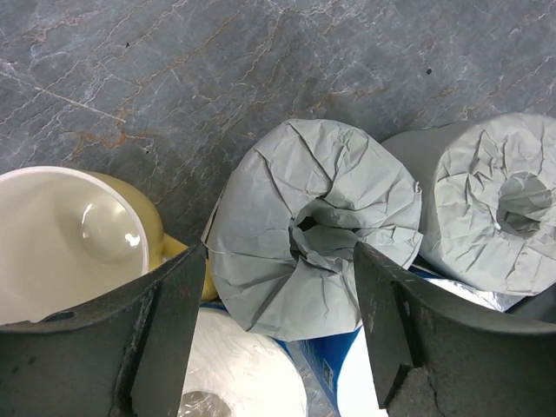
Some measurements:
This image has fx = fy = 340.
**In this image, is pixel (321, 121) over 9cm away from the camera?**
yes

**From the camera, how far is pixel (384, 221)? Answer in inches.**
about 6.6in

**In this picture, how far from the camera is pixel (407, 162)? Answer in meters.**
about 0.201m

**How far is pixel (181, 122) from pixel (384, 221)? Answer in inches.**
about 6.5in

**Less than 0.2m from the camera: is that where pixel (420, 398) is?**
yes

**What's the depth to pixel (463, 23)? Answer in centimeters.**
about 29.1cm

